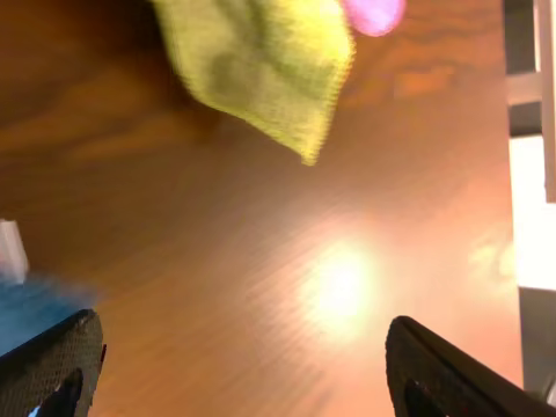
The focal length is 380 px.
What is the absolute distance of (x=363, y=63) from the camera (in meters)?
0.249

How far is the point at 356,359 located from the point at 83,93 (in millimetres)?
219

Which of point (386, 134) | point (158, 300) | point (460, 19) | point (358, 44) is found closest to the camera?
point (158, 300)

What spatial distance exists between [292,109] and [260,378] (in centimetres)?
13.0

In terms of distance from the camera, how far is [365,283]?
25.3cm

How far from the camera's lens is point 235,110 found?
148 mm

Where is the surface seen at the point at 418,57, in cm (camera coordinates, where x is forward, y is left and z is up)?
(30.6, -11.0, 11.9)

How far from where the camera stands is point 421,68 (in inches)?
12.15

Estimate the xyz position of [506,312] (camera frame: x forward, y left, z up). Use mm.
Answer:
(489, -280, -128)

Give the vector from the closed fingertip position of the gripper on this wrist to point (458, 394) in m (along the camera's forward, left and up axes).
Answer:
(-0.025, -0.041, 0.002)

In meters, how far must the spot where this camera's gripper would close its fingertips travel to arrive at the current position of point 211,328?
0.075

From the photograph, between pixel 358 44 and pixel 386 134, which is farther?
pixel 386 134

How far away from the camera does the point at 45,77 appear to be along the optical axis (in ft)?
0.374

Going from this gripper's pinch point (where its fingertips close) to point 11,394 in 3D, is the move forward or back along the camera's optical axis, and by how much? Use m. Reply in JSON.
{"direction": "back", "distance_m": 0.038}

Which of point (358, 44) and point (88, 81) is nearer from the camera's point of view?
point (88, 81)

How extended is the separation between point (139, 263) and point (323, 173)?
12.0cm

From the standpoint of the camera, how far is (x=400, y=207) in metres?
0.287

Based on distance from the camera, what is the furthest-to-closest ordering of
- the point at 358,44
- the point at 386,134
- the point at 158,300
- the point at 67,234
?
the point at 386,134 > the point at 358,44 > the point at 158,300 > the point at 67,234

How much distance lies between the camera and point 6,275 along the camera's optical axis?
10.7 cm

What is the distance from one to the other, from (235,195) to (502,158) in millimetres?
412

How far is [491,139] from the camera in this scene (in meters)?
0.440

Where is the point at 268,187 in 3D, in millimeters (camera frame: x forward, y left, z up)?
(188, 5, 11)

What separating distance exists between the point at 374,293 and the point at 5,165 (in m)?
0.226

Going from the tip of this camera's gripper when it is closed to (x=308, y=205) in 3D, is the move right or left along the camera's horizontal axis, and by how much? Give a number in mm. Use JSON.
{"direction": "right", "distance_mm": 26}

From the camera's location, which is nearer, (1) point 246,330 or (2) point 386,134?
(1) point 246,330

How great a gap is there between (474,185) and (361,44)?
0.226m

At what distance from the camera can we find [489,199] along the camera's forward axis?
43.6 centimetres
